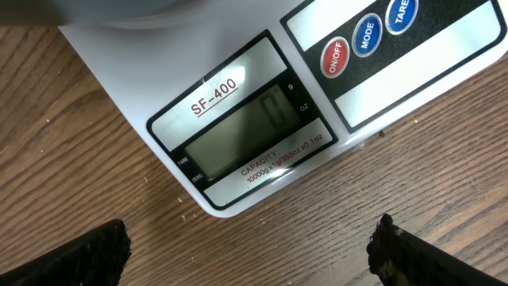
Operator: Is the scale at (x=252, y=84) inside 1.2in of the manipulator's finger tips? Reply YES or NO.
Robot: NO
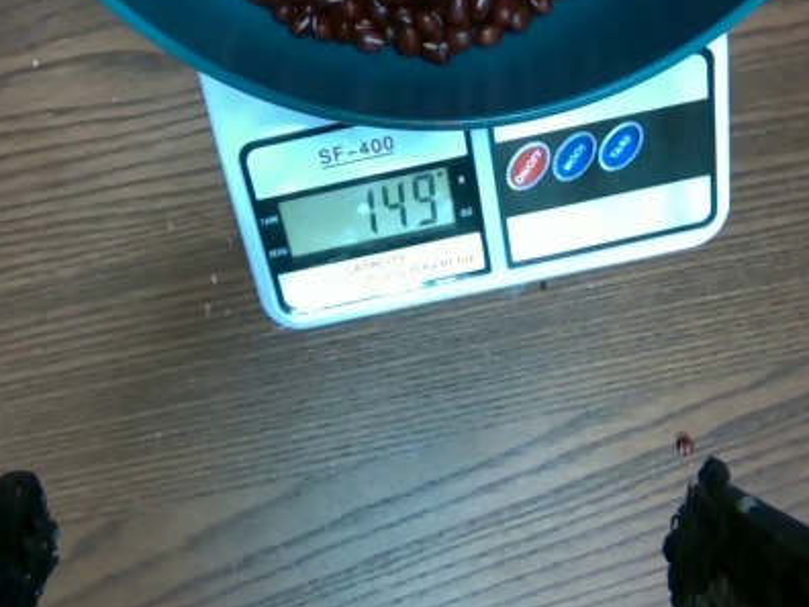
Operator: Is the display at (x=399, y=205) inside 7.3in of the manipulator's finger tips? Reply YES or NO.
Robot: YES
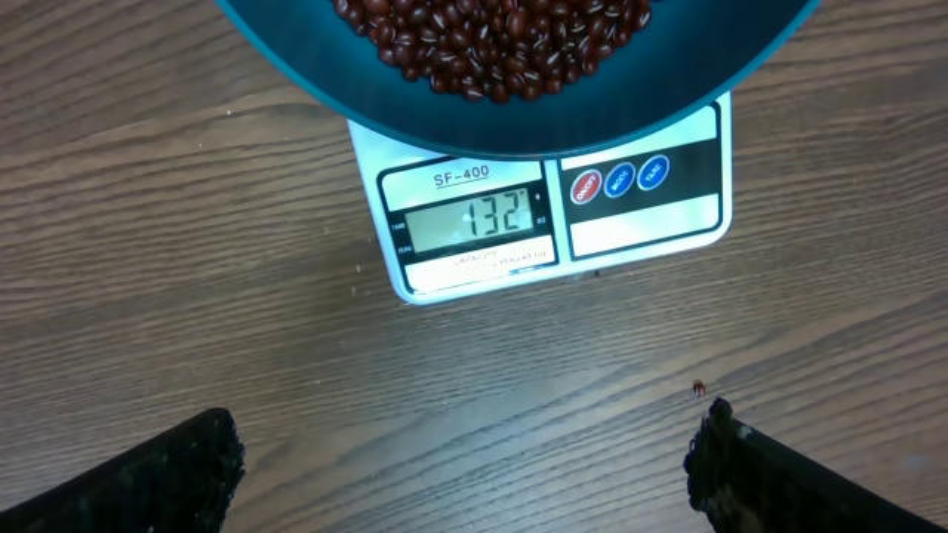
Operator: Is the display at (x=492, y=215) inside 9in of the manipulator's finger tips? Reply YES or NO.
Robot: YES
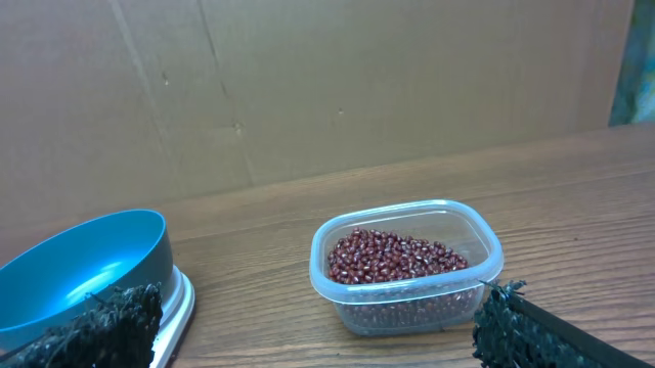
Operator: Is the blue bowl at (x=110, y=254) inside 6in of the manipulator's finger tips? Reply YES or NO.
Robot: NO
